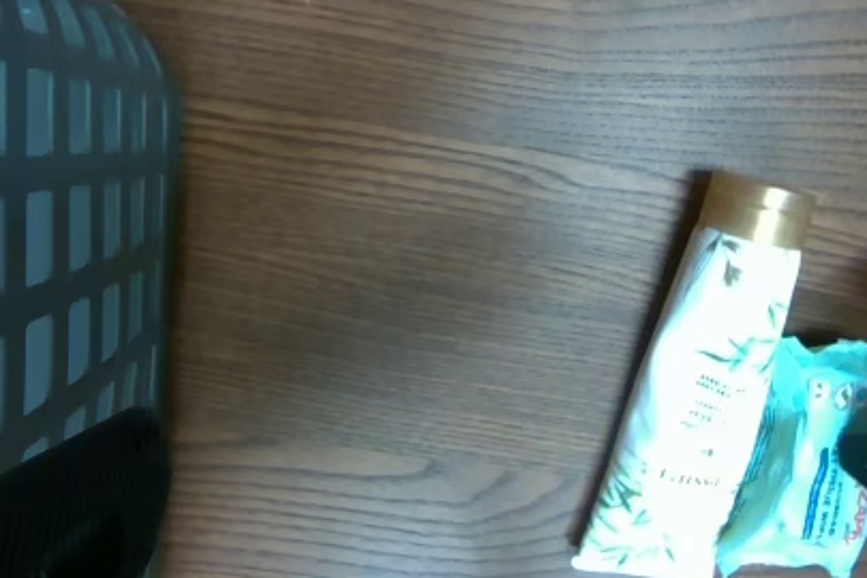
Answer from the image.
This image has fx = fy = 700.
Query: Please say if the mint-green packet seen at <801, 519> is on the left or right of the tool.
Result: Right.
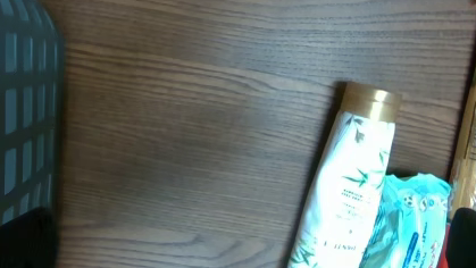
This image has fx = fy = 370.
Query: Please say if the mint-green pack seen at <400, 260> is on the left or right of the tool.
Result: Right.
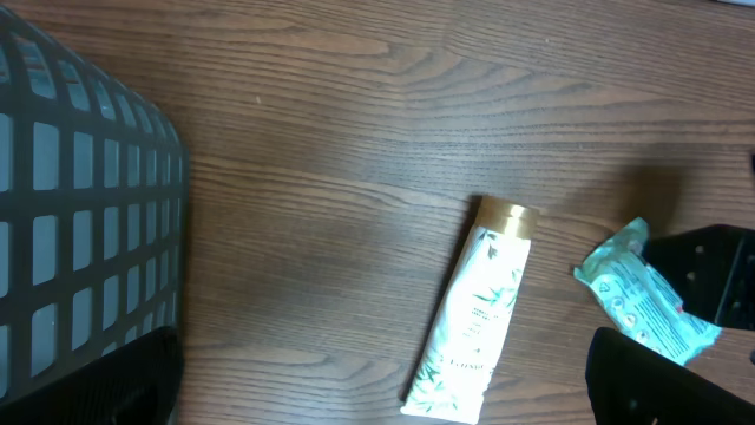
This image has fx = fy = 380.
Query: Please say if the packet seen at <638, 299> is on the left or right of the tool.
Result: Right.
